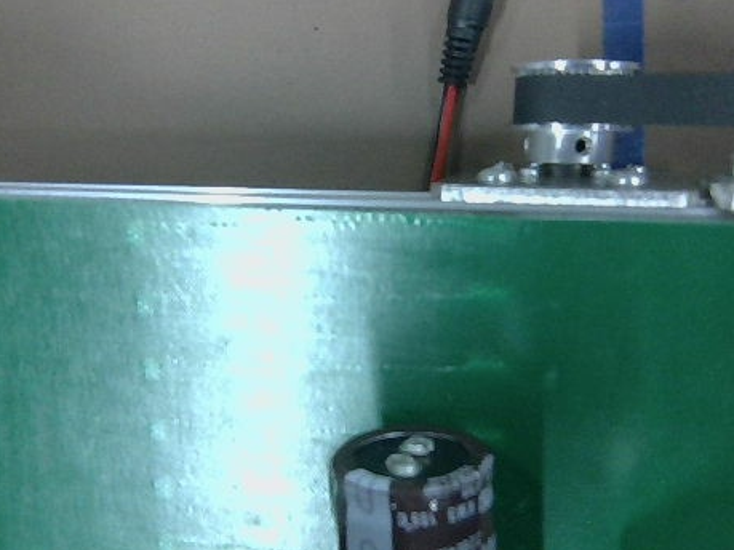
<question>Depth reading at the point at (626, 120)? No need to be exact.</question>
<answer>15 centimeters</answer>
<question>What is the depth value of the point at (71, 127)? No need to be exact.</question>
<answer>24 centimeters</answer>
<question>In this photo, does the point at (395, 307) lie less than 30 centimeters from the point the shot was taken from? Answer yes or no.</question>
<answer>yes</answer>
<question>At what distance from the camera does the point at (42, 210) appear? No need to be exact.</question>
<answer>17 centimeters</answer>
